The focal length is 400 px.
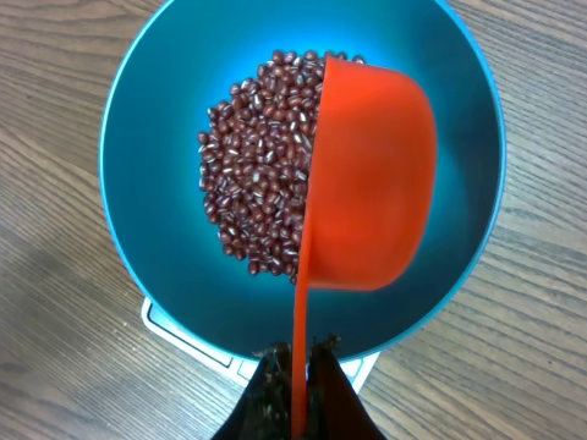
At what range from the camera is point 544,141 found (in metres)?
0.223

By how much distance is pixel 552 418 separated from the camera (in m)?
0.228

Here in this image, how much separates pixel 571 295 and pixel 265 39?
0.731ft

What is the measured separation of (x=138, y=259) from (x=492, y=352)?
0.207 meters

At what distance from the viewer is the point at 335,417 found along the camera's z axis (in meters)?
0.060

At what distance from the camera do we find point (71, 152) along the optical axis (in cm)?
30.4

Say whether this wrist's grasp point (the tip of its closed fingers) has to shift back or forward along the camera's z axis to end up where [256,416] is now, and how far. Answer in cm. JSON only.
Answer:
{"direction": "back", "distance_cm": 3.4}

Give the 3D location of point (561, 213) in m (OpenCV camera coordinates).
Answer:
(0.155, -0.004, 0.222)

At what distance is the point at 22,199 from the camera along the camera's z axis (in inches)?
12.46

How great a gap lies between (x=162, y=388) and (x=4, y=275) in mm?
160

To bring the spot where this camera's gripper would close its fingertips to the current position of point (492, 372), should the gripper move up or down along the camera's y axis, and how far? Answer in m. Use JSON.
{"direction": "down", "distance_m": 0.058}

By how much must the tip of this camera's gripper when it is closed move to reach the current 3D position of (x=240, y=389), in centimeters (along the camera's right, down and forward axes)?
(-4.0, 8.3, 18.2)

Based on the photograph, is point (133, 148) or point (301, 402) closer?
point (301, 402)

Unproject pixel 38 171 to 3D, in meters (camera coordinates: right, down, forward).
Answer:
(-0.197, -0.037, 0.312)

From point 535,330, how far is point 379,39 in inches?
7.37

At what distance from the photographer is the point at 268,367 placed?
7.8cm

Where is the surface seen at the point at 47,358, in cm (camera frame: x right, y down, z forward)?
(-19.3, 10.9, 31.7)

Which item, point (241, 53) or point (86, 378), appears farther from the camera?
point (86, 378)

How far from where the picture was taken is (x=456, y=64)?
0.490 feet

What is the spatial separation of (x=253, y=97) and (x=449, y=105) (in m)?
0.098

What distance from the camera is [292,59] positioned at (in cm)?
20.7

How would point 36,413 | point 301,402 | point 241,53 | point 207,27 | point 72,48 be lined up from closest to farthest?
point 301,402 < point 207,27 < point 241,53 < point 72,48 < point 36,413

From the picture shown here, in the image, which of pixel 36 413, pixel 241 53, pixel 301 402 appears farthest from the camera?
pixel 36 413

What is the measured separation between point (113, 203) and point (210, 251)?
57mm

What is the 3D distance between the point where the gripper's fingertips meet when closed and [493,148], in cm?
10.2

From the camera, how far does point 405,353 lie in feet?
0.812

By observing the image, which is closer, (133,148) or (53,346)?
(133,148)
